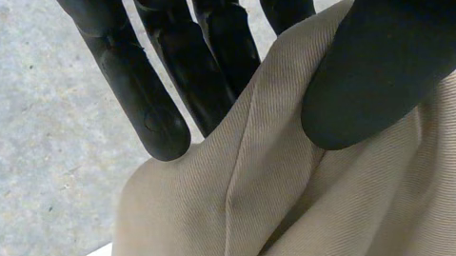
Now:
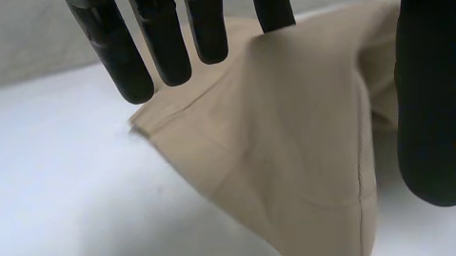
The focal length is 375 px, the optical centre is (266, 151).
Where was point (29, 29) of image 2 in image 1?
[38, 228]
